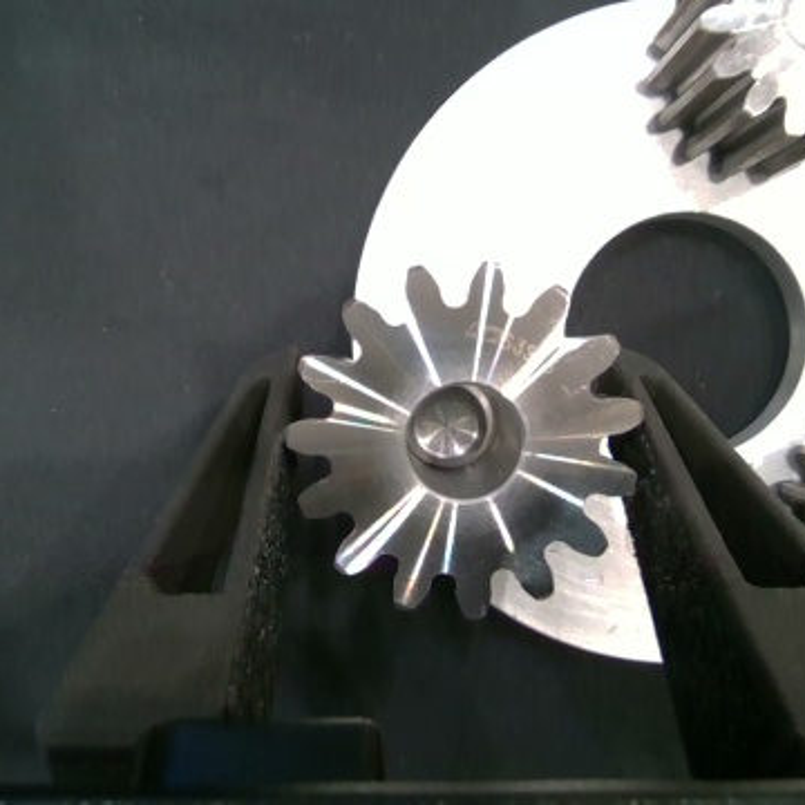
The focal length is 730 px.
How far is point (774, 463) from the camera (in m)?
0.147
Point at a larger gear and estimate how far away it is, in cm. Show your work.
Position in the image: (468, 425)
Opposite edges: (445, 574), (489, 266)
Apparent span = √((489 - 445)² + (574 - 266)²) = 311 px
Real span ≈ 4.3 cm
Depth = focal length · real span / apparent span = 730 · 4.3 / 311 = 10.1 cm
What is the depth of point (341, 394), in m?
0.102
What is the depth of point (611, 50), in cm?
14.1
